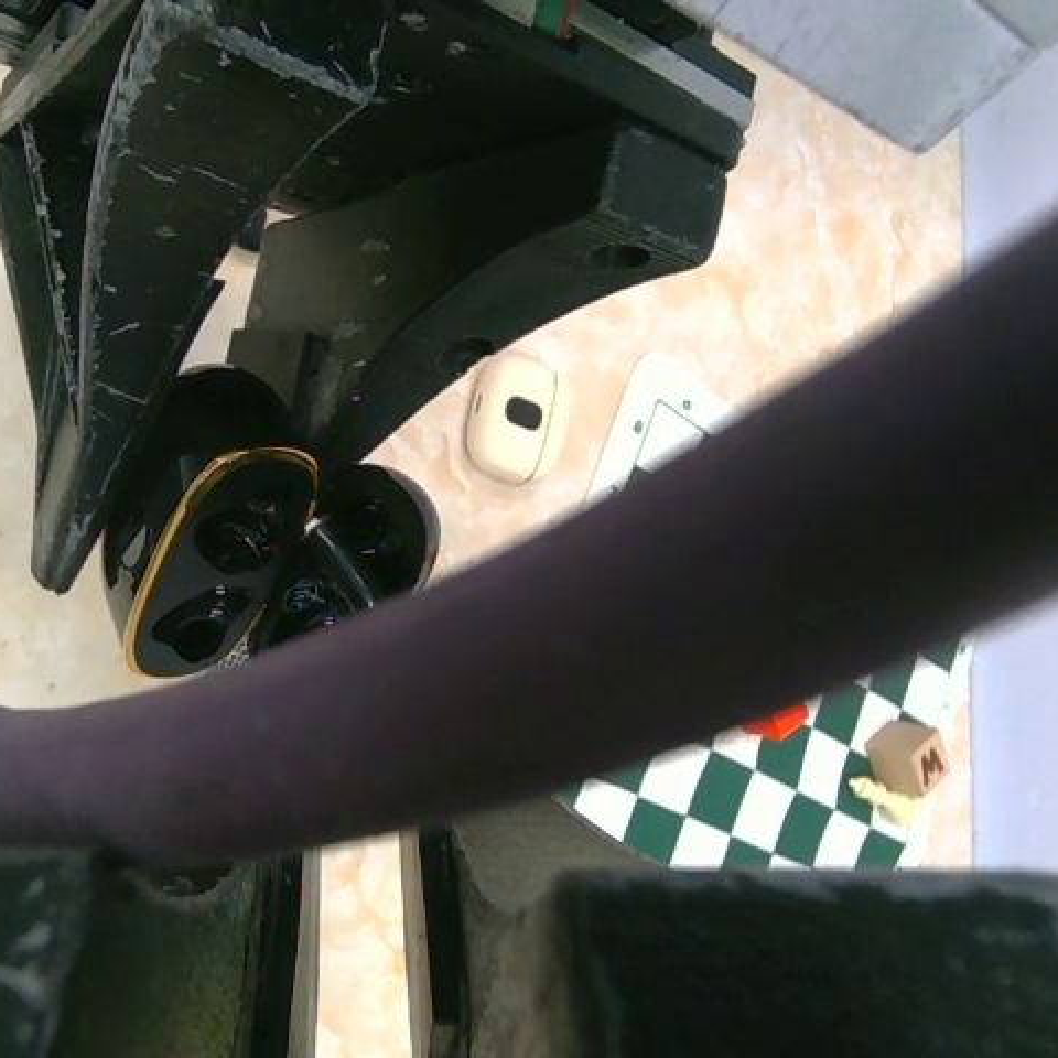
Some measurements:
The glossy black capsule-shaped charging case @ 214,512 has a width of 2.7 cm.
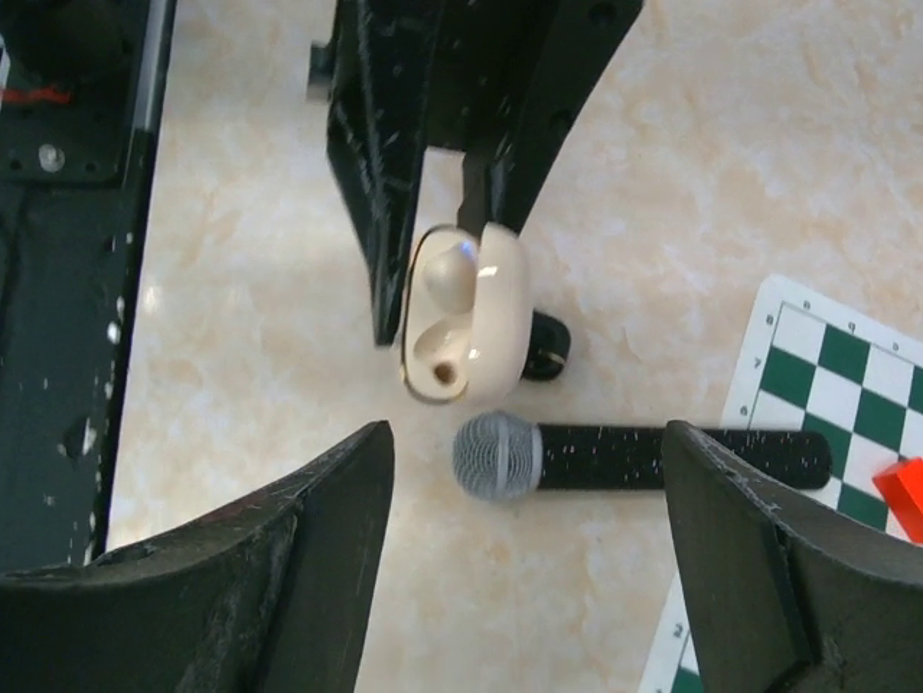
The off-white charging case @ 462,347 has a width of 3.7 cm.
